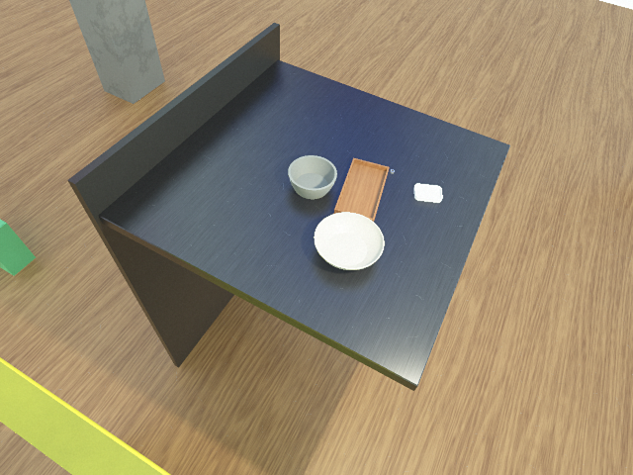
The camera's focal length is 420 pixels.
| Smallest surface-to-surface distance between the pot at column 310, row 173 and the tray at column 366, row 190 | 2.3 cm |
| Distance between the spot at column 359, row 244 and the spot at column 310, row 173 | 23.8 cm |
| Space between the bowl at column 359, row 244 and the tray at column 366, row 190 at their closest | 2.4 cm |
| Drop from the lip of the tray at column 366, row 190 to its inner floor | 1.3 cm |
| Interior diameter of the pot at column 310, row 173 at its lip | 10.4 cm |
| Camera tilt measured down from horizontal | 53 deg |
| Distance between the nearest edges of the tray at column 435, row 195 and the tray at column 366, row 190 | 7.1 cm |
